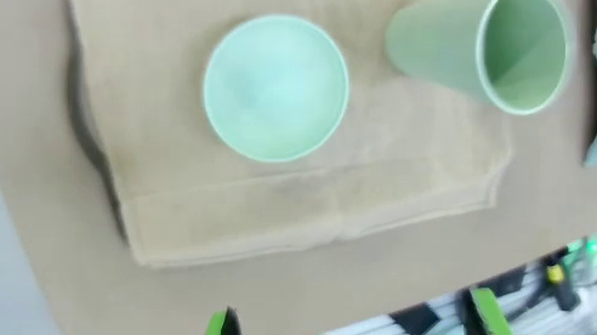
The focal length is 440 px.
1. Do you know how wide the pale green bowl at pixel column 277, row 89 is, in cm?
12.4
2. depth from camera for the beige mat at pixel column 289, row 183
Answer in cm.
42.6
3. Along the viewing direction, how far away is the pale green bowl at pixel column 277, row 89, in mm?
371
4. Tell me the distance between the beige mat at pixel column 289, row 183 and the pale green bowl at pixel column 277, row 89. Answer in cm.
10.1
